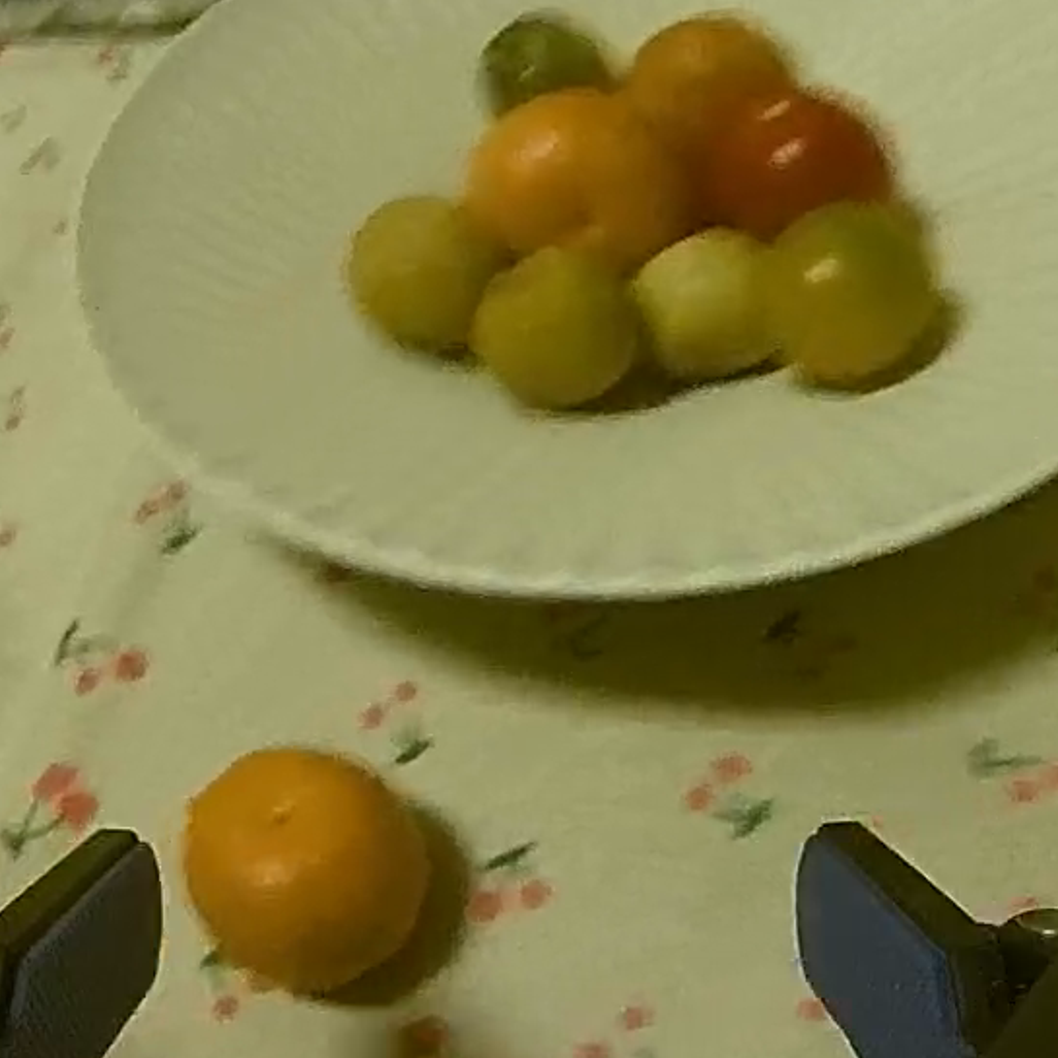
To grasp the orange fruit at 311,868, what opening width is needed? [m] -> It measures about 0.032 m.
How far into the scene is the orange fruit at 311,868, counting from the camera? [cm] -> Approximately 18.6 cm.
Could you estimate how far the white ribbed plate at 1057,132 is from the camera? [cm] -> Looks like 25.3 cm.
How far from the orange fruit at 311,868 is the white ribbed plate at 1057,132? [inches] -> 7.4 in
